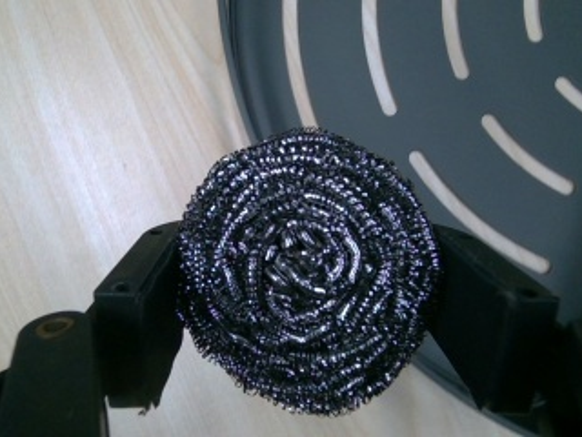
(1) Find out if the dark grey quarter-round slotted tray at pixel (461, 110) is farther than 3.5 in from the camera
Answer yes or no.
Solution: yes
(2) Depth of point (304, 135) from the viewer?
Solution: approximately 3.2 in
(3) Estimate depth: the round steel-wool scourer at pixel (308, 281).
Solution: approximately 3.1 in
